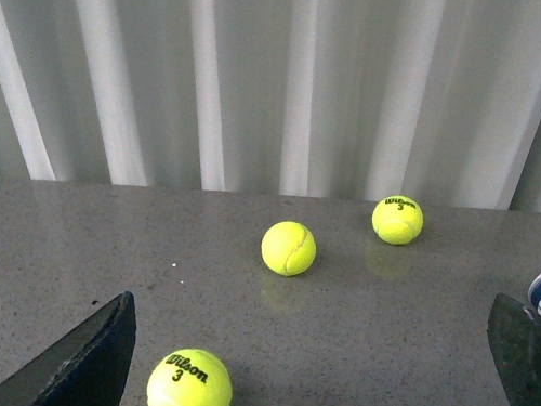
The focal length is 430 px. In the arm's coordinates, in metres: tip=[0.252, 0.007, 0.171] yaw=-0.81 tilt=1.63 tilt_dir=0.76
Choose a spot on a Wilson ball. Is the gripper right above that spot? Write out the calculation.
Wilson ball: pixel (188, 390)
Going straight down, the gripper lands: below the image
Offset right in the image ≈ -0.062 m
Offset up in the image ≈ 0.150 m
Image right, in the arm's axes = (cos(yaw), sin(yaw)) = (cos(-0.81), sin(-0.81)) = (0.689, -0.724)
Image up, in the arm's axes = (-sin(yaw), cos(yaw)) = (0.724, 0.689)
Move = offset right × image right + offset up × image up = -0.062 × (0.689, -0.724) + 0.150 × (0.724, 0.689) = (0.066, 0.148) m
Goal = tip + move = (0.252, 0.007) + (0.066, 0.148) = (0.318, 0.155) m
Distance to move = √(0.066² + 0.148²) = 0.162 m
Lined up (within 0.02 m)? 0.162 ≥ 0.02, so no
